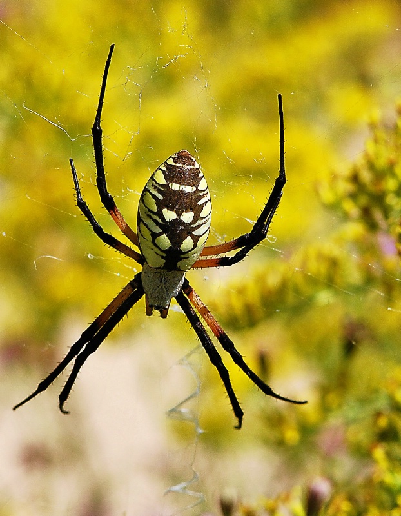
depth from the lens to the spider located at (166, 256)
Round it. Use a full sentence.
The spider located at (166, 256) appears at a camera distance of 12 centimeters.

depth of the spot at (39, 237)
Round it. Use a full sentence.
The spot at (39, 237) appears at a camera distance of 16 centimeters.

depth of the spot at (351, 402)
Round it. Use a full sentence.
The spot at (351, 402) appears at a camera distance of 13 centimeters.

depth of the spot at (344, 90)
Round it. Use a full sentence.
The spot at (344, 90) appears at a camera distance of 15 centimeters.

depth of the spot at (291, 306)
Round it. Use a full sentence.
The spot at (291, 306) appears at a camera distance of 13 centimeters.

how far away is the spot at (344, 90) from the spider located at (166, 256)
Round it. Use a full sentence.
In the real scene, the spider located at (166, 256) and the spot at (344, 90) are separated by 6 centimeters, point to point.

